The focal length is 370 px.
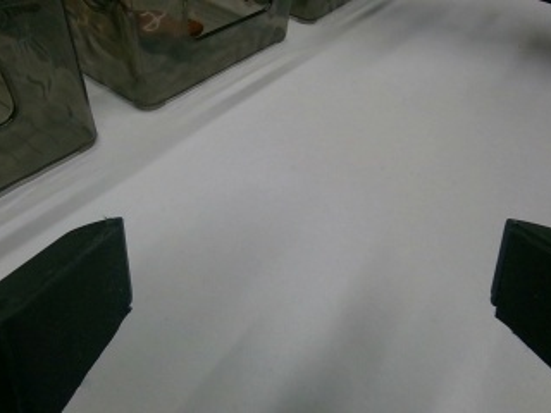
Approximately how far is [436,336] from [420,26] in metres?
0.319

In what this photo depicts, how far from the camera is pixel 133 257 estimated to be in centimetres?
15.5

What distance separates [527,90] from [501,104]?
0.142 feet

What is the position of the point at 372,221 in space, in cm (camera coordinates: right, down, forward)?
(4.8, 0.7, 18.5)

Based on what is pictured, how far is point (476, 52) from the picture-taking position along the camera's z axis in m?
0.335

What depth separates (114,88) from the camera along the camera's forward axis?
0.221 m

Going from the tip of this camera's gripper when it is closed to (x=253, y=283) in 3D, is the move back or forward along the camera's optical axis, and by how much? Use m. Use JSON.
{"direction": "forward", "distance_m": 0.042}

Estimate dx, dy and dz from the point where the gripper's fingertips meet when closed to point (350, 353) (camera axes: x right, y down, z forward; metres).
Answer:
(0.017, 0.049, 0.027)

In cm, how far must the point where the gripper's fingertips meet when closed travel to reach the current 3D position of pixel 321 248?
6.0

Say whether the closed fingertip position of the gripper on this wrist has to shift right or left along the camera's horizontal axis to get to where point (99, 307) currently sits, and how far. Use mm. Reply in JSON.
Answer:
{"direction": "left", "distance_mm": 48}

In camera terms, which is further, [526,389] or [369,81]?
[369,81]

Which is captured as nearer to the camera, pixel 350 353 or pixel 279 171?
pixel 350 353

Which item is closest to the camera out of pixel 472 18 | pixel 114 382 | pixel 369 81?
pixel 114 382

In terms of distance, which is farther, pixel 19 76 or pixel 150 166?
pixel 150 166

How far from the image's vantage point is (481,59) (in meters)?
0.328

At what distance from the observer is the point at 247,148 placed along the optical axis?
8.26 inches

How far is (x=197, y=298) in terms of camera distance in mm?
147

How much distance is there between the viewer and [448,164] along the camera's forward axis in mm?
223

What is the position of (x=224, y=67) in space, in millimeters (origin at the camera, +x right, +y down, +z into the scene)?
(-35, -96, 256)

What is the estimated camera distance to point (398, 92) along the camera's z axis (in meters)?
0.271

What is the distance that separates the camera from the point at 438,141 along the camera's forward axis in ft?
0.776

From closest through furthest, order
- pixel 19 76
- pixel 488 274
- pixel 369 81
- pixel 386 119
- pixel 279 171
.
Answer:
pixel 19 76 → pixel 488 274 → pixel 279 171 → pixel 386 119 → pixel 369 81

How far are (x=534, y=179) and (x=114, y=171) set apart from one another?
0.788ft

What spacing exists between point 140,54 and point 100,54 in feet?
0.102

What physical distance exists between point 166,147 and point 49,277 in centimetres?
14.6

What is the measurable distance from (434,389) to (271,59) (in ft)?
0.779

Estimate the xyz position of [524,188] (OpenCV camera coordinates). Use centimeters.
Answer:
(14.6, -1.1, 21.7)
